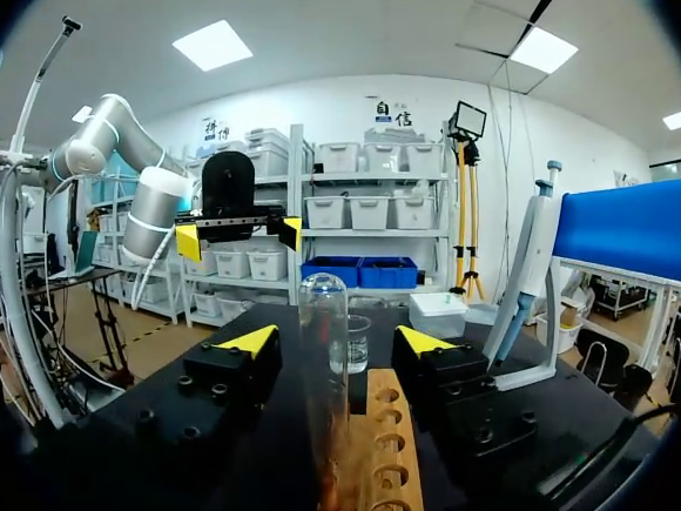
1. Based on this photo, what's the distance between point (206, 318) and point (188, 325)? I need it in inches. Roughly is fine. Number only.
10
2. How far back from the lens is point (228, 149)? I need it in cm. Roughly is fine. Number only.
186
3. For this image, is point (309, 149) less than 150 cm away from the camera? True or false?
False
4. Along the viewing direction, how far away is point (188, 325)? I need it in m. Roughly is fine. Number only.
2.08
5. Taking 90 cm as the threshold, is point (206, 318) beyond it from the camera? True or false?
True
